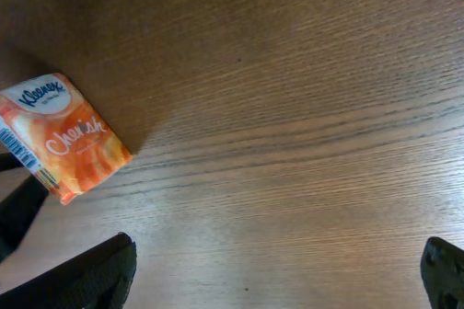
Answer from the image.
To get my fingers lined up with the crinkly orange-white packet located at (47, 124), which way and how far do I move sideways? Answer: 5.8in to the left.
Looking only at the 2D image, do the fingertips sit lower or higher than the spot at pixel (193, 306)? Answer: Higher.
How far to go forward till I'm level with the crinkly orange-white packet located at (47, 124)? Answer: 4.0in.
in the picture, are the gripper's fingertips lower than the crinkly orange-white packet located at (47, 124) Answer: Yes.
